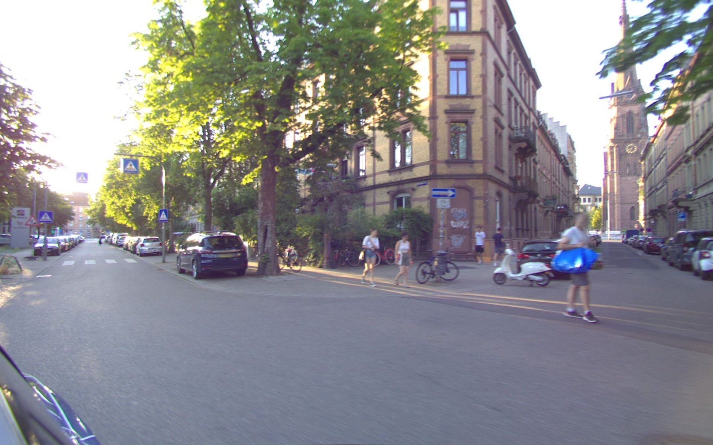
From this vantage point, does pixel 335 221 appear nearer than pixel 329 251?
No

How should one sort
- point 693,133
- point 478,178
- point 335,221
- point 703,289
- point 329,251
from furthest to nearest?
point 693,133 > point 478,178 > point 335,221 > point 329,251 > point 703,289

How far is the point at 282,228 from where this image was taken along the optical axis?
64.9ft

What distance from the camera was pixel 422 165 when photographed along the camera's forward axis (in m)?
20.8

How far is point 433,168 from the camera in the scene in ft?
66.5

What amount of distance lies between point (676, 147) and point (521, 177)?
94.1ft

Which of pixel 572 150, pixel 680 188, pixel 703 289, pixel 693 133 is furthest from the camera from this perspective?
pixel 572 150

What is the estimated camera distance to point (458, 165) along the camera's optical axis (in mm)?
20245

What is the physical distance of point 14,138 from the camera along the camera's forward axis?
14.4 metres

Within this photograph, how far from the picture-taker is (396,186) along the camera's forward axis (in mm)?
22516

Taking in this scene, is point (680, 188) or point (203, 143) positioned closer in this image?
point (203, 143)

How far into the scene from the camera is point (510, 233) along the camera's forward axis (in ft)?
81.2

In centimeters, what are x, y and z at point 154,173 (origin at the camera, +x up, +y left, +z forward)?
(346, 1469, 2767)

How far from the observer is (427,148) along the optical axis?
20.6m

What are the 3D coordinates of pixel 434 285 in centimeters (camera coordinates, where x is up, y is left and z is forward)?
(-191, -256, 1133)

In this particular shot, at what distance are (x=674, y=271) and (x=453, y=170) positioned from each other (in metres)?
10.6

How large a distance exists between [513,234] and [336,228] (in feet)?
51.6

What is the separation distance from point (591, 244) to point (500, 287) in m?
4.83

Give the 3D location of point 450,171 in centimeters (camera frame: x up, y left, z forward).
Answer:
(263, -544, 2023)

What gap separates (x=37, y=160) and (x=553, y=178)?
4980 cm

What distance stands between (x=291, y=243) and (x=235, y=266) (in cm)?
630

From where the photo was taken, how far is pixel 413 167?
842 inches

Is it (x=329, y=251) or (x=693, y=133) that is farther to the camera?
(x=693, y=133)
